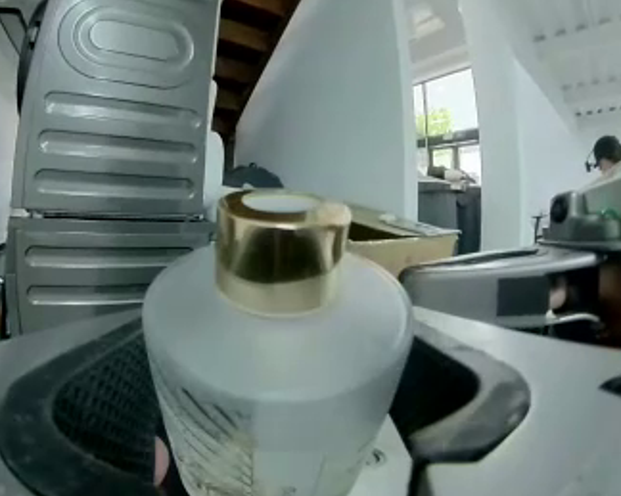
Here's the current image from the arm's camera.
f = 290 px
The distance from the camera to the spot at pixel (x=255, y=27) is 1.480m.
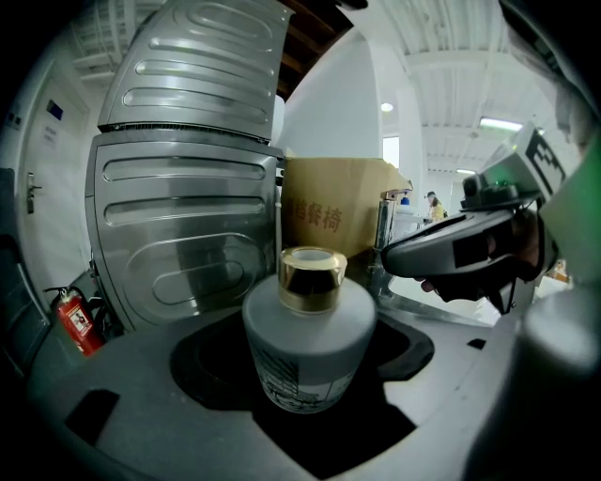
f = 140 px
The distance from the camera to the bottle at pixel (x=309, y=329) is 0.061m.
